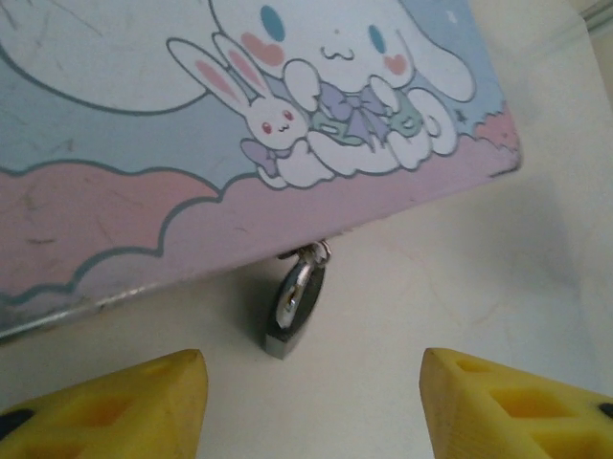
* **distance between the cartoon tin at (192, 190) and the bench at (479, 287):** 221 mm
* **the bench at (479, 287) z-depth:** 235 mm
* **lens-to-cartoon tin at (192, 190) distance:** 58 mm
* **farther of the spot at (24, 387) and the spot at (492, 95):** the spot at (492, 95)
* **distance camera to the spot at (197, 421):** 83 mm
* **further back: the spot at (523, 124) or the spot at (207, 264):** the spot at (523, 124)
